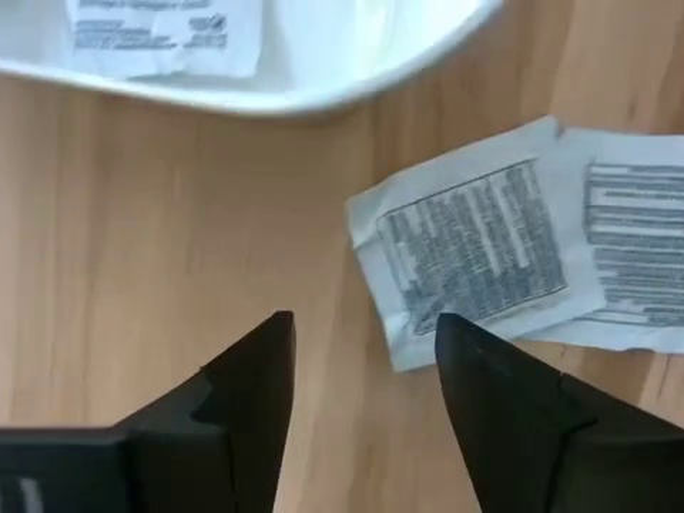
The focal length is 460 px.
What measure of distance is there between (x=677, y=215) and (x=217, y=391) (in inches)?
4.52

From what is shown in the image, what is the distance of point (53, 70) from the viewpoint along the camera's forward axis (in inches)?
4.09

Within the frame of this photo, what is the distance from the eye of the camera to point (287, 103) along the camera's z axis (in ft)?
0.350

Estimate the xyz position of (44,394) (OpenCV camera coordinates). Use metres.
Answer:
(-0.085, 0.039, 0.128)

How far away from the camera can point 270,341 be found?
0.087 meters

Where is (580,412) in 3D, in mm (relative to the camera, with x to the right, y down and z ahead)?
(33, 21, 63)

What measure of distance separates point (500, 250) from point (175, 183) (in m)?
0.084

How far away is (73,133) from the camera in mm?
116

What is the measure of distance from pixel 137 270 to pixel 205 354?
29 mm

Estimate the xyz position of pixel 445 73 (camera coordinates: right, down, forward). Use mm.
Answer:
(25, -44, 111)

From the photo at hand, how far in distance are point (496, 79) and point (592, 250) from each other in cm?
4.8

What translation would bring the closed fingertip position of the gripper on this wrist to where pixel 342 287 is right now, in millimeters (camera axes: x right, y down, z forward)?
(-8, -12, 12)

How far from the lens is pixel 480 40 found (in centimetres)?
11.0

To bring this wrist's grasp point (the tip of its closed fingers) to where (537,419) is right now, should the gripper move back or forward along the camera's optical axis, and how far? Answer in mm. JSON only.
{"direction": "back", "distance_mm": 44}

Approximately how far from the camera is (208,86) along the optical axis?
0.348 feet

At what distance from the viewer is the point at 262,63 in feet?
0.346

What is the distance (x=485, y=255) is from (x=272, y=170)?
0.188 ft

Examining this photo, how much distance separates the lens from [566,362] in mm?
122

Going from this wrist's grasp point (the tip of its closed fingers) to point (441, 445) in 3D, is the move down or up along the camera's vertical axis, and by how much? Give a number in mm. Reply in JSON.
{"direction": "down", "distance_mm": 33}

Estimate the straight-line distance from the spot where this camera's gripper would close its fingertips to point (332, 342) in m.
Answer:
0.018

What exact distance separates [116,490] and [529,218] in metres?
0.105

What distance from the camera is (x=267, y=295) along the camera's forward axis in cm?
12.2
